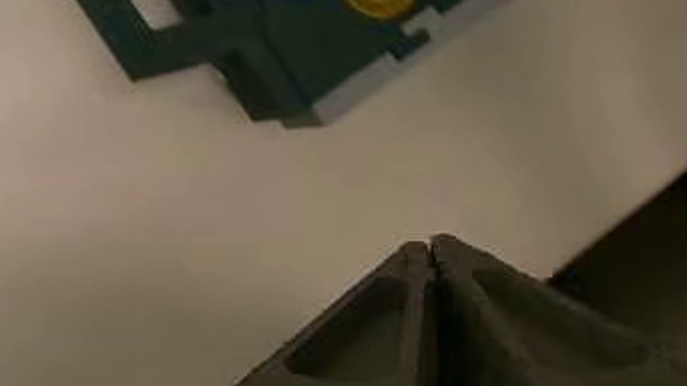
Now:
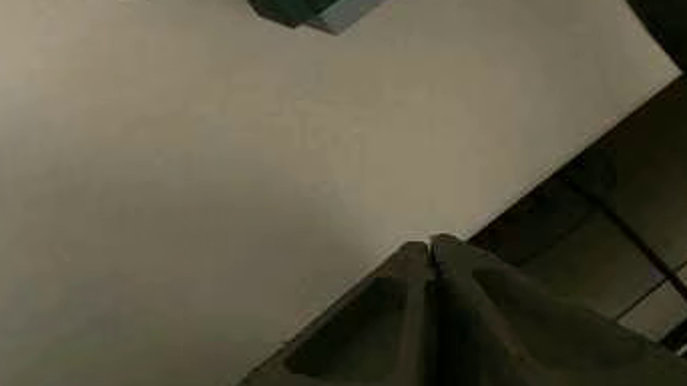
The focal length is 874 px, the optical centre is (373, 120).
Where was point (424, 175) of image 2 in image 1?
hidden
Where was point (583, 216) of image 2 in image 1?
hidden
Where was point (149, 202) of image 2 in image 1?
[139, 303]
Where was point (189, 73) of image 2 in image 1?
[185, 176]
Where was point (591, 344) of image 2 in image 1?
on the gripper
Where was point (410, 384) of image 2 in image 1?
on the gripper
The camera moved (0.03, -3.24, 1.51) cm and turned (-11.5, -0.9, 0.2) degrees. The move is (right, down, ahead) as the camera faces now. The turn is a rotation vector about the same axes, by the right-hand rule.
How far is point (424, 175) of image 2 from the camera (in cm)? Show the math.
In image 1: hidden, so can't triangulate
Depth: about 41.3 cm
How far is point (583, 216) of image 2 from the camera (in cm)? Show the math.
In image 1: hidden, so can't triangulate
Depth: about 56.5 cm
